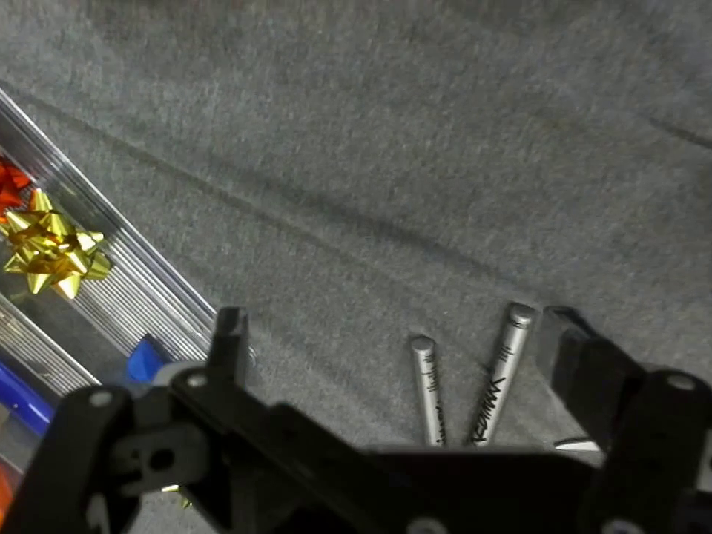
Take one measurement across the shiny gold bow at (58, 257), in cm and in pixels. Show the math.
True size ≈ 6.5 cm
Opposite edges: (3, 218), (90, 280)
Size in pixels = √((90 - 3)² + (280 - 218)²) = 107 px
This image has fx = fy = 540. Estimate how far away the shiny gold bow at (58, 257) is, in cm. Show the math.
Depth = focal length · true size / size in pixels = 540 · 6.5 / 107 = 32.8 cm
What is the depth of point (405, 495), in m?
0.07
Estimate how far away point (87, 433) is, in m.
0.10
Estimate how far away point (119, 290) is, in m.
0.37
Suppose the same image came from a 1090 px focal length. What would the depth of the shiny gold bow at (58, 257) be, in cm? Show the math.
Depth = focal length · true size / size in pixels = 1090 · 6.5 / 107 = 66.2 cm
